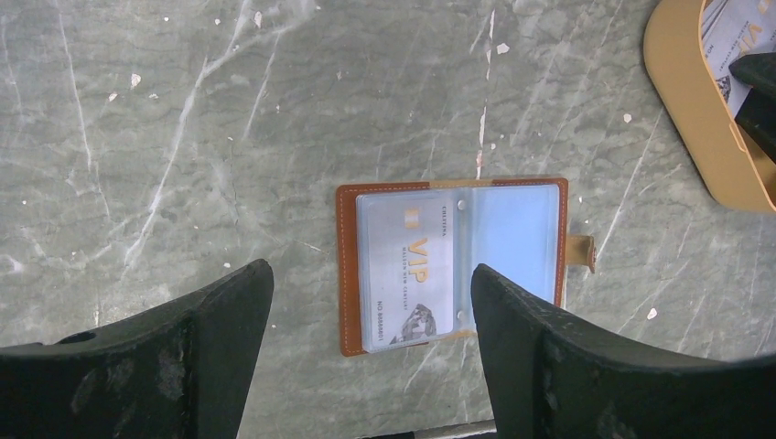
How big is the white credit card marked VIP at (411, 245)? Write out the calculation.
Real size ≈ 8.9 cm
Edge pixels: (408, 194), (417, 339)
Size in the image = √((417 - 408)² + (339 - 194)²) = 145 px
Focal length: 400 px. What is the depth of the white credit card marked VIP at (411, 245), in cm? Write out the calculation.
Distance from the camera = focal length × real size / size in the image = 400 × 8.9 / 145 = 24.6 cm
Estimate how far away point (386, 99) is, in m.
0.23
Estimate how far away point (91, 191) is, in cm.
19.2
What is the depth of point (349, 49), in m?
0.22
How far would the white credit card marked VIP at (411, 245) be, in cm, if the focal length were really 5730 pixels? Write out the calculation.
Distance from the camera = focal length × real size / size in the image = 5730 × 8.9 / 145 = 351.7 cm
